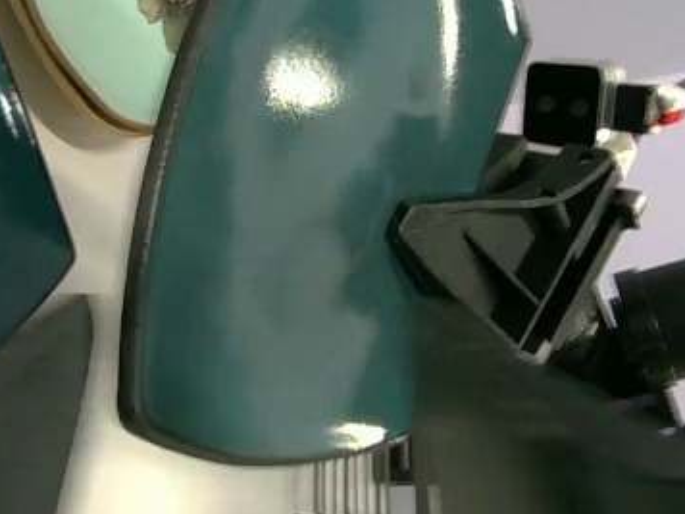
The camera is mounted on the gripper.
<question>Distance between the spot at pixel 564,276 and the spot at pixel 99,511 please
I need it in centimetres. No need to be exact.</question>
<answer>25</answer>
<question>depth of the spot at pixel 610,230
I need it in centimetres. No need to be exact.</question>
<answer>32</answer>
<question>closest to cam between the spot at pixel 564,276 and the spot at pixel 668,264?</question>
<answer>spot at pixel 564,276</answer>
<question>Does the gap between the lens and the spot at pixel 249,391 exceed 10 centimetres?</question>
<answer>Yes.</answer>
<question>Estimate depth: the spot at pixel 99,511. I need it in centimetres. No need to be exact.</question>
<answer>37</answer>
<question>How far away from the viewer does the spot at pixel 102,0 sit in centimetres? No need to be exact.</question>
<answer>40</answer>
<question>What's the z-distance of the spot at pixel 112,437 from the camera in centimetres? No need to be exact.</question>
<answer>39</answer>
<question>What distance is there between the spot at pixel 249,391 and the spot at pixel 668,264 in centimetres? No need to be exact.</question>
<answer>26</answer>
